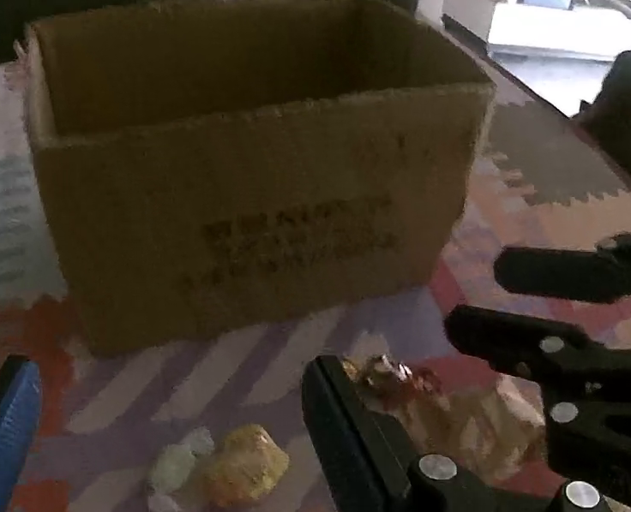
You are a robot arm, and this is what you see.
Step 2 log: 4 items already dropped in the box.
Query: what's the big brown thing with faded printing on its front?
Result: An open cardboard box
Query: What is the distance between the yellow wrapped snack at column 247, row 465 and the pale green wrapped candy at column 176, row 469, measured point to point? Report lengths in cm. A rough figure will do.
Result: ~4cm
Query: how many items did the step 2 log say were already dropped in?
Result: 4 items
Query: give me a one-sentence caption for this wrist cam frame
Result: A black robot gripper reaches toward small wrapped items on a patterned cloth in front of an open box.
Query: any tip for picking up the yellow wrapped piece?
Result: Close the fingers gently around its sides so the wrapper doesn't tear or slip.
